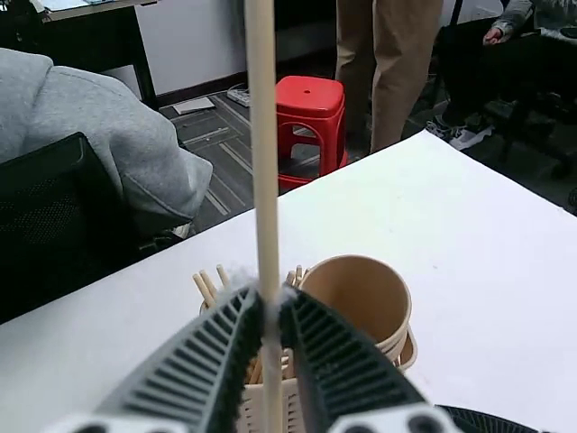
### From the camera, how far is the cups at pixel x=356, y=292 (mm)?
Roughly 304 mm

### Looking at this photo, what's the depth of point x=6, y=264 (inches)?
Roughly 20.4 in

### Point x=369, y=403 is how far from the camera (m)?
Roughly 0.085 m

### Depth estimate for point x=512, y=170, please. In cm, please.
Roughly 177.2 cm

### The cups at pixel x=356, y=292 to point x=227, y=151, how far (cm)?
Roughly 167.6 cm

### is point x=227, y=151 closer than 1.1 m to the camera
No

